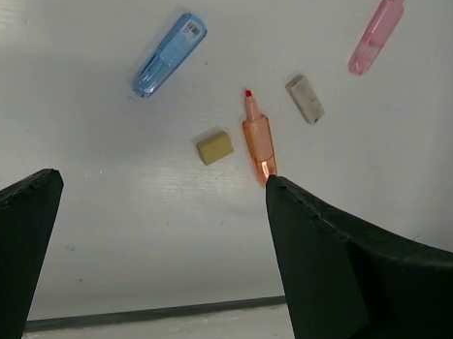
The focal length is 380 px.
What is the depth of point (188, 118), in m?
0.371
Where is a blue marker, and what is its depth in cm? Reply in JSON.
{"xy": [186, 35], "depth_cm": 33.1}
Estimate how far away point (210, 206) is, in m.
0.412
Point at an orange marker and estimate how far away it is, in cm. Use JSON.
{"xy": [257, 130], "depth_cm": 38.8}
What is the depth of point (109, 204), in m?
0.372
